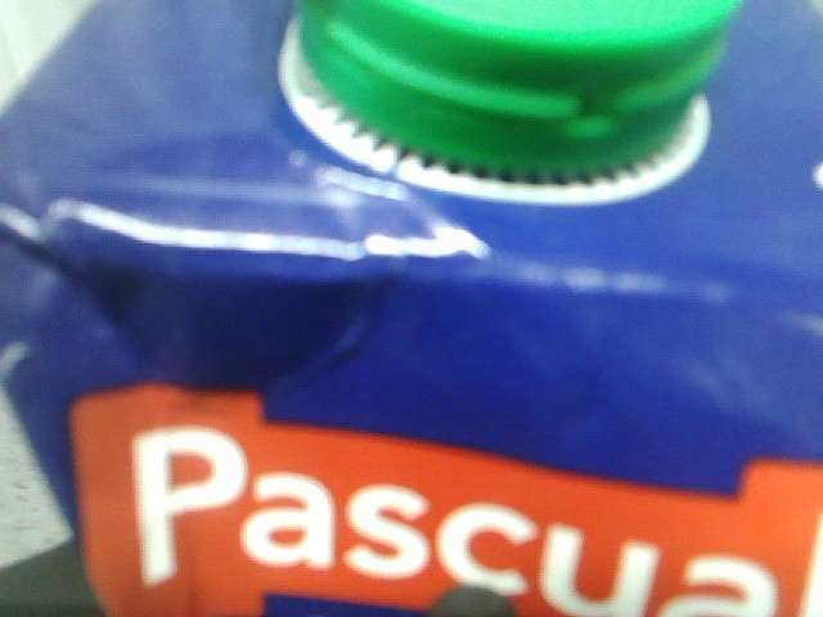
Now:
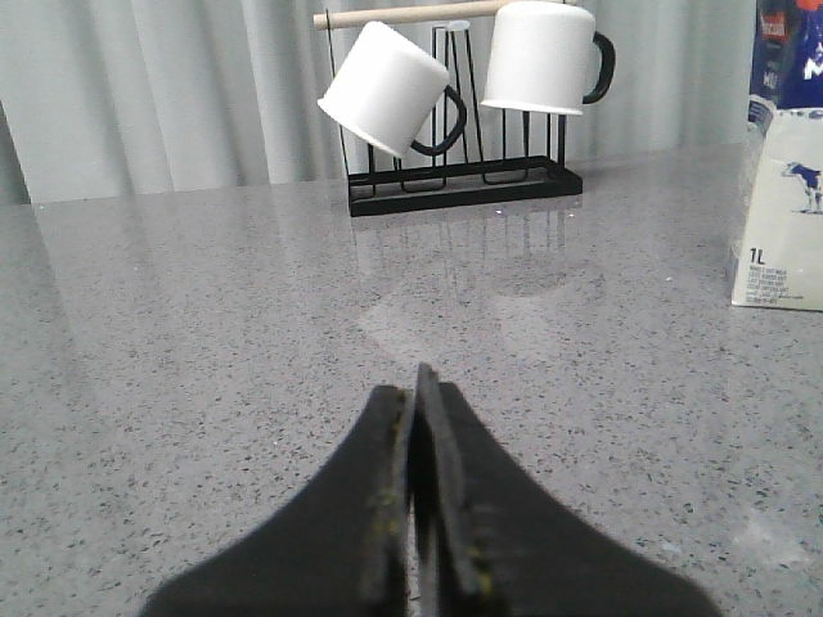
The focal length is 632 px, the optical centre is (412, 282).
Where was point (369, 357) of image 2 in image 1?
out of view
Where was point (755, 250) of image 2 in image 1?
out of view
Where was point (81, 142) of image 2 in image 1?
out of view
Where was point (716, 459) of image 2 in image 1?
out of view
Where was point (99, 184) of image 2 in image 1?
out of view
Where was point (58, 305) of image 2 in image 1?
out of view
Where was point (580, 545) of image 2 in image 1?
on the gripper
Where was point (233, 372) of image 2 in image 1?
out of view
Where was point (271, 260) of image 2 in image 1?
hidden
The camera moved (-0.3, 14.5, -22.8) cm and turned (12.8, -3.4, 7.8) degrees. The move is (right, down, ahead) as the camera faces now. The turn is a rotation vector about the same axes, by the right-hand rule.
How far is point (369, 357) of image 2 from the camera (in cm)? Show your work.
Match in image 1: out of view, so can't triangulate
Depth ≈ 34.2 cm
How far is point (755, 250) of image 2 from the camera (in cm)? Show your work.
Match in image 1: out of view, so can't triangulate
Depth ≈ 34.9 cm
